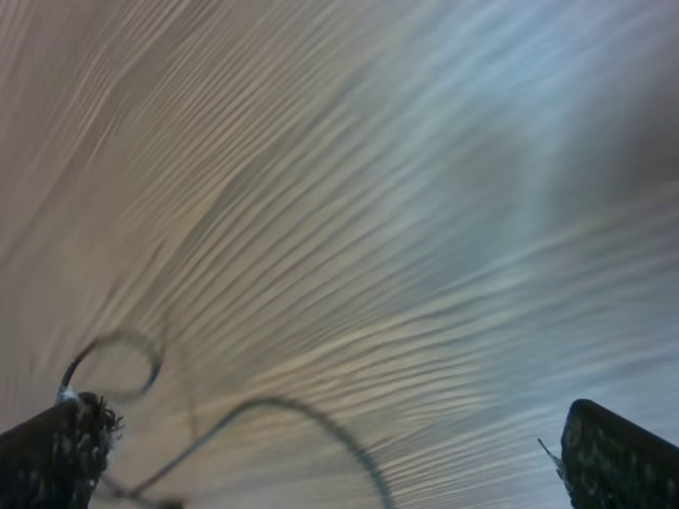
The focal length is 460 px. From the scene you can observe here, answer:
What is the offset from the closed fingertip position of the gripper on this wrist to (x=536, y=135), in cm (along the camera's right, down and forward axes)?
(8.7, -8.7, 10.7)

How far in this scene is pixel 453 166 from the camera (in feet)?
0.731

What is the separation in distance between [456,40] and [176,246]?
227mm

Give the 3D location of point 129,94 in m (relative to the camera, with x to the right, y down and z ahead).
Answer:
(-0.140, -0.107, 0.304)

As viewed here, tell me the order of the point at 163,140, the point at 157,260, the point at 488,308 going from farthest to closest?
the point at 157,260
the point at 163,140
the point at 488,308

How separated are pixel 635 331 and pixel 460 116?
128mm

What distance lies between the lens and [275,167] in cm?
27.0

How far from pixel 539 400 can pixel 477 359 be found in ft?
0.122

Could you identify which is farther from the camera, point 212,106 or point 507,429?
point 212,106

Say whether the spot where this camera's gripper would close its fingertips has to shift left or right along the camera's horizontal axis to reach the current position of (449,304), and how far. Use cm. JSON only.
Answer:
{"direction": "right", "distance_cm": 5.8}

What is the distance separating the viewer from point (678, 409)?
8.27 inches

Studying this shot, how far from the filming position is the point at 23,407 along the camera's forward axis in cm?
52.1

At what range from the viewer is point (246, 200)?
0.939 ft

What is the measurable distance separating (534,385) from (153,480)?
0.376 m

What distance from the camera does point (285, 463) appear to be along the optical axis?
34.6cm

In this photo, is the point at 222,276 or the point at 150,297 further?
the point at 150,297

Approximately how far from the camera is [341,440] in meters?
0.312

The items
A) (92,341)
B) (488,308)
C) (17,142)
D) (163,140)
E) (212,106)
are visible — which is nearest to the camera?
(488,308)

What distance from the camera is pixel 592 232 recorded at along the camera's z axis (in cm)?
20.4

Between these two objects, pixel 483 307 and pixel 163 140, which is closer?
pixel 483 307

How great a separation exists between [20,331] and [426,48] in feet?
1.578

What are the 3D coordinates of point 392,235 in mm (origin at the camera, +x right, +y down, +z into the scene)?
(29, -10, 248)

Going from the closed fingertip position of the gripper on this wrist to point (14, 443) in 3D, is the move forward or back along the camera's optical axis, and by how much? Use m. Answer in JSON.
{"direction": "back", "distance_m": 0.026}

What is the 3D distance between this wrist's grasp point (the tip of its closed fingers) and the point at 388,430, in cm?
21.3

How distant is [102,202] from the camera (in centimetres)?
34.9

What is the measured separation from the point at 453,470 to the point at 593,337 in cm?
12.2

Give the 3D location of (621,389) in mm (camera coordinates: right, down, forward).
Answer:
(136, 65, 219)
